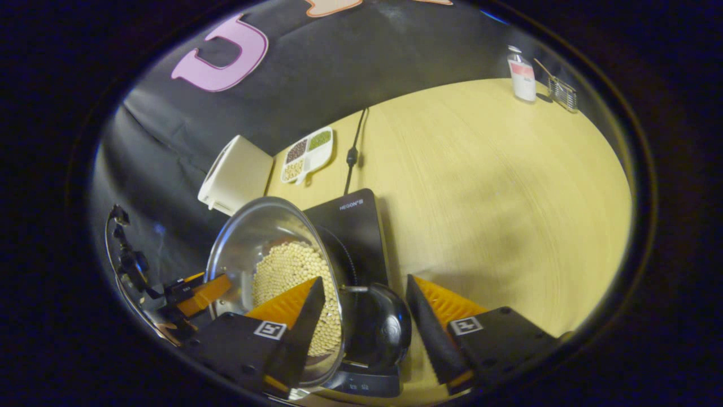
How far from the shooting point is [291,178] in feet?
1.269

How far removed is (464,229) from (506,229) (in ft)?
0.193

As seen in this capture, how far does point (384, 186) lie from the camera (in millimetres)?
283

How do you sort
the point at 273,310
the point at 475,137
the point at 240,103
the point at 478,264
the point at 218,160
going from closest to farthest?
1. the point at 273,310
2. the point at 478,264
3. the point at 475,137
4. the point at 240,103
5. the point at 218,160

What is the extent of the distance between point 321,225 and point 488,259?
0.214 m

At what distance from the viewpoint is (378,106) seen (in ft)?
1.321

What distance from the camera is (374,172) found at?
30.7 cm

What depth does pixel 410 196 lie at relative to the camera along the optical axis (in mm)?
254

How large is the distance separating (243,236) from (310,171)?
202 mm

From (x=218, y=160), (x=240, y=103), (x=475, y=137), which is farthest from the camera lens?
(x=218, y=160)

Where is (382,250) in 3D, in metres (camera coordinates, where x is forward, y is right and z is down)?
(0.178, 0.021, 0.048)

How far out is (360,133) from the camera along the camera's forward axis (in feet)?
1.240

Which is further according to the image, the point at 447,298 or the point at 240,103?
the point at 240,103

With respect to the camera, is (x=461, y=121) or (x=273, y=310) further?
(x=461, y=121)

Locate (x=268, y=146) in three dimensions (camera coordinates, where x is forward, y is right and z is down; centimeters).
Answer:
(47.4, -28.7, -21.6)

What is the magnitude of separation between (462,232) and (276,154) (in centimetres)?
55.7

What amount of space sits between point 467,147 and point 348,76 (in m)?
0.320

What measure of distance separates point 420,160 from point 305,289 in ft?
0.850

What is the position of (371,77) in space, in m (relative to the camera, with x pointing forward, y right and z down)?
(0.326, 0.022, -0.352)

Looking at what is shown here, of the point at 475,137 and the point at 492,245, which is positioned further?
the point at 475,137

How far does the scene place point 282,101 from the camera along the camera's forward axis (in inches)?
13.75

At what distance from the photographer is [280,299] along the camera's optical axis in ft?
0.329

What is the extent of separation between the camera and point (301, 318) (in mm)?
83
